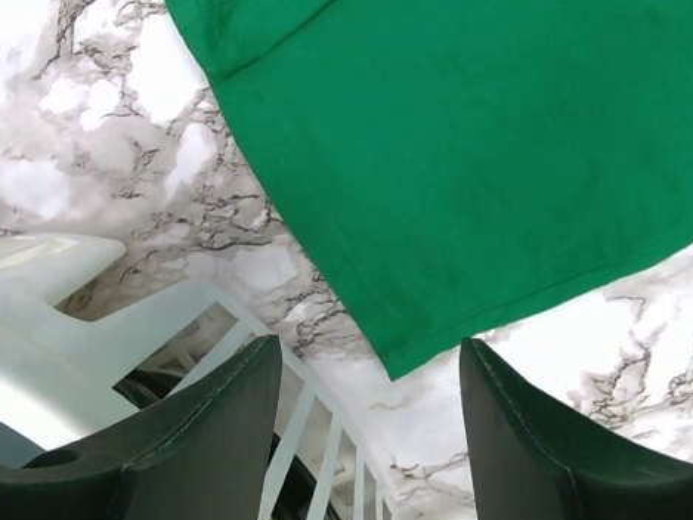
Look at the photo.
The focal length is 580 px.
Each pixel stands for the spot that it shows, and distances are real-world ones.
d(the spot at pixel column 377, row 322, the spot at pixel column 275, row 135) ... 102 mm.
d(the spot at pixel column 479, row 154, the spot at pixel column 426, row 95) ... 35 mm.
d(the spot at pixel column 603, row 36, the spot at pixel column 11, row 418) ... 245 mm.
viewer distance to the spot at pixel column 275, row 135 ... 270 mm.
the spot at pixel column 603, row 36 rearward offset from the spot at pixel column 463, row 350 ... 90 mm.
the spot at pixel column 426, row 95 depth estimate ... 254 mm.
